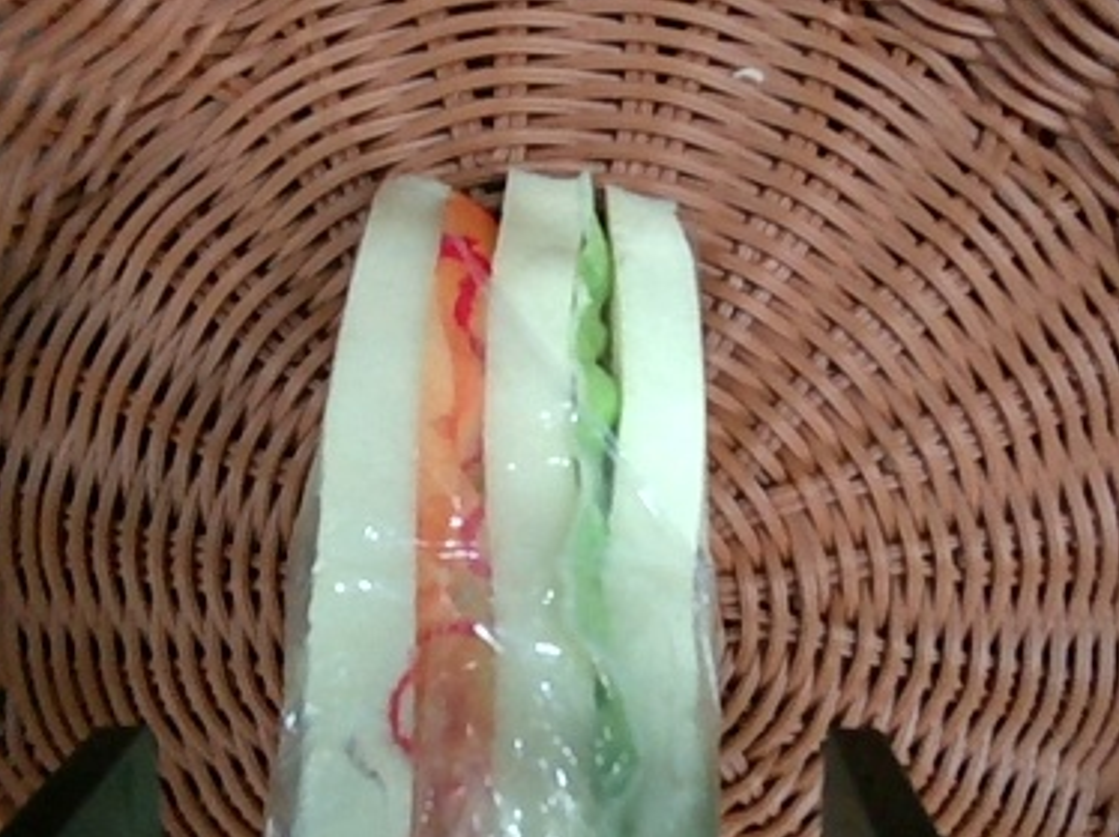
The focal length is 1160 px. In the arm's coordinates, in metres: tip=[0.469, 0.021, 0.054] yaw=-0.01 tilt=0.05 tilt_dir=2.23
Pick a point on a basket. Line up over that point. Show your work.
Basket: at (1087, 141)
Spot straight below the gripper: (499, 751)
Gap right in the picture ~ 0.093 m
Gap up in the picture ~ 0.086 m
Picture right, in the arm's axes = (cos(yaw), sin(yaw)) = (cos(-0.01), sin(-0.01)) = (1.000, -0.010)
Picture up, in the arm's axes = (-sin(yaw), cos(yaw)) = (0.010, 1.000)
Move = gap right * picture right + gap up * picture up = 0.093 * (1.000, -0.010) + 0.086 * (0.010, 1.000) = (0.094, 0.085) m
Target = tip + move = (0.469, 0.021) + (0.094, 0.085) = (0.563, 0.106) m
Length of the move = sqrt(0.094**2 + 0.085**2) = 0.127 m
Lined up to begin with (within 0.02 m)? 0.127 >= 0.02, so no
